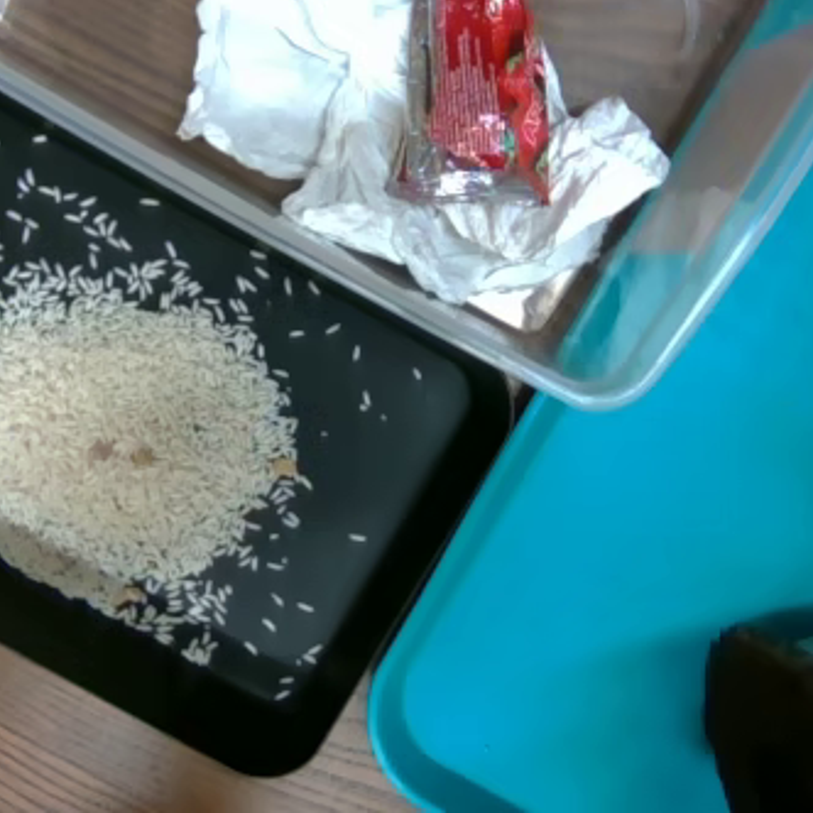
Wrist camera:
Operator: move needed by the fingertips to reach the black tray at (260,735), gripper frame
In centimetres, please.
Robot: left 2.9 centimeters, down 20.7 centimeters, forward 15.8 centimeters
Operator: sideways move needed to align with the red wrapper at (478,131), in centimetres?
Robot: right 4.8 centimeters
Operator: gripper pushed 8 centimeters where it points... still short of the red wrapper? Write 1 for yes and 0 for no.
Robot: 1
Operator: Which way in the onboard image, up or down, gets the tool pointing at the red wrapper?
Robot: up
